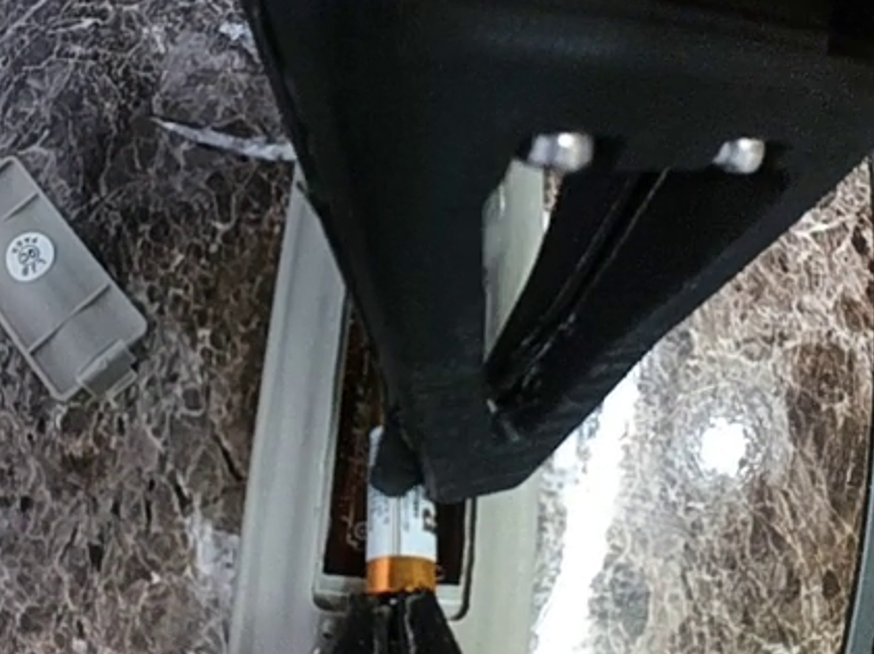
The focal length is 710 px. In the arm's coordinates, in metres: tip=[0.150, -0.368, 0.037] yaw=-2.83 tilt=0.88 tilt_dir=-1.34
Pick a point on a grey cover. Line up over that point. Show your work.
Grey cover: pixel (61, 310)
Where the gripper would land: (381, 608)
Gap right in the picture ~ -0.064 m
Gap up in the picture ~ 0.054 m
Picture right, in the arm's axes = (cos(yaw), sin(yaw)) = (cos(-2.83), sin(-2.83)) = (-0.952, -0.307)
Picture up, in the arm's axes = (-sin(yaw), cos(yaw)) = (0.307, -0.952)
Move = gap right * picture right + gap up * picture up = -0.064 * (-0.952, -0.307) + 0.054 * (0.307, -0.952) = (0.078, -0.032) m
Goal = tip + move = (0.150, -0.368) + (0.078, -0.032) = (0.228, -0.400) m
Length of the move = sqrt(0.078**2 + (-0.032)**2) = 0.084 m
Lined up before the move (within 0.02 m)? 0.084 >= 0.02, so no
